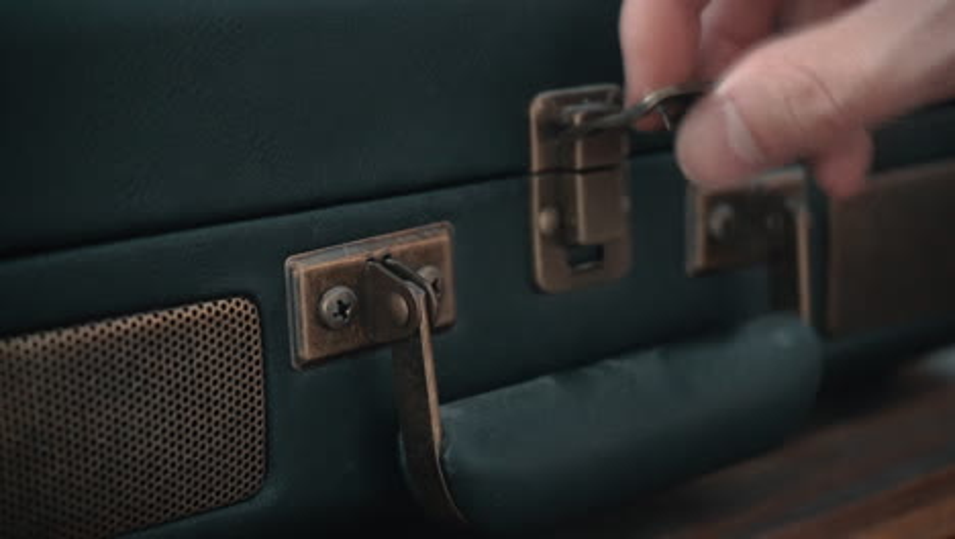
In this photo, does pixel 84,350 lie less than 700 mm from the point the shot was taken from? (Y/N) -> Y.
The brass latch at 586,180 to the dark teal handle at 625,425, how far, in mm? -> 54 mm.
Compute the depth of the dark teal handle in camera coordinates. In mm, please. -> 395 mm.
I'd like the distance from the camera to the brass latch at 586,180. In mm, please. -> 403 mm.
